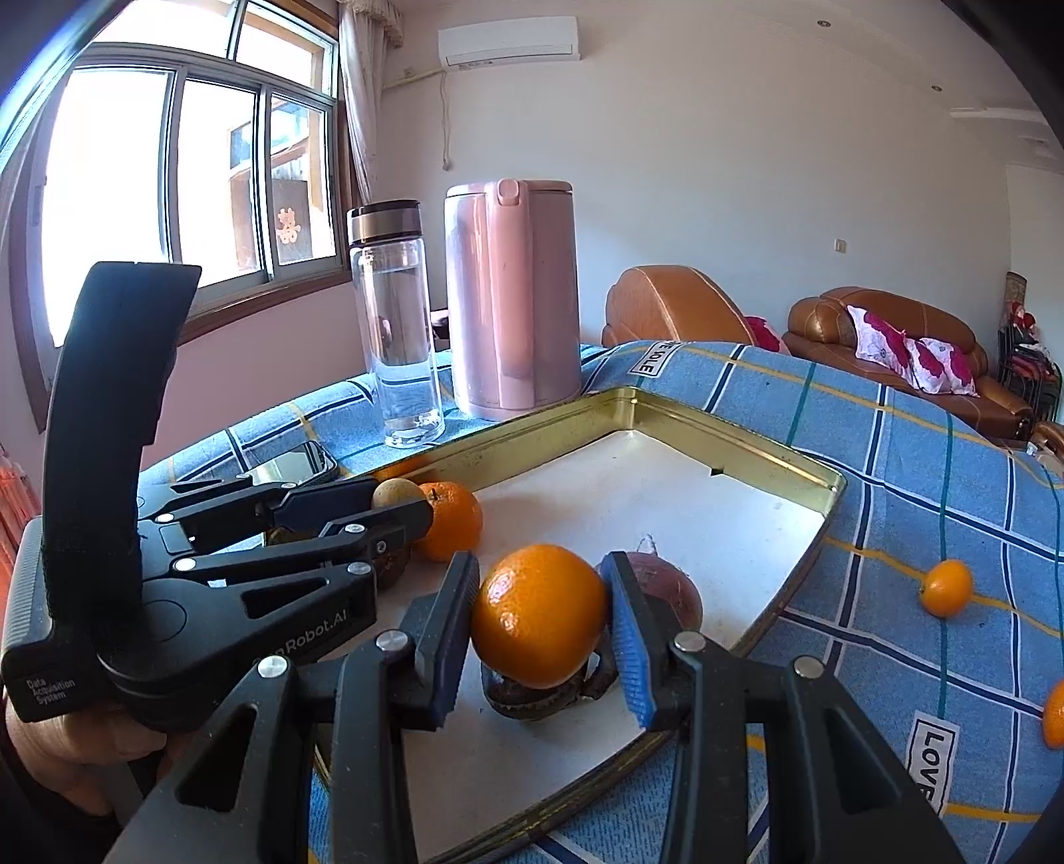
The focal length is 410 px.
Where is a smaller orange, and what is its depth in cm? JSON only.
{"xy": [456, 529], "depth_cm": 20.9}
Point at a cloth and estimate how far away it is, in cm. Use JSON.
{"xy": [884, 523], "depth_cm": 20.5}
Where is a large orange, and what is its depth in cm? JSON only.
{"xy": [537, 625], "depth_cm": 9.0}
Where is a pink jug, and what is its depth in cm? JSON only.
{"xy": [511, 235], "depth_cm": 25.5}
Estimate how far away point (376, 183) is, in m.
1.707
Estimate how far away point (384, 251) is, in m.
0.282
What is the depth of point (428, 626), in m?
0.080
